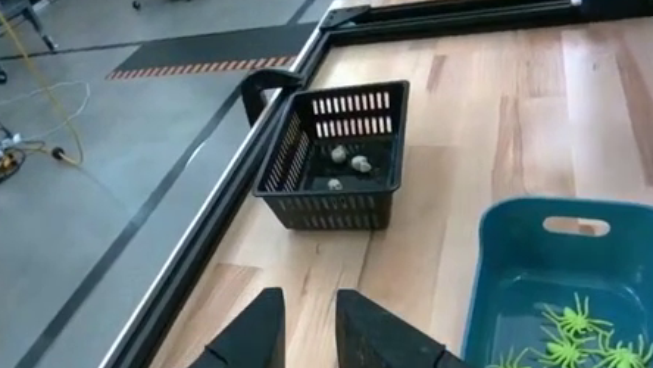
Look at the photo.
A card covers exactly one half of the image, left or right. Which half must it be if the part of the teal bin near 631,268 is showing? left
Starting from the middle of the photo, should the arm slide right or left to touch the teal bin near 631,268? right
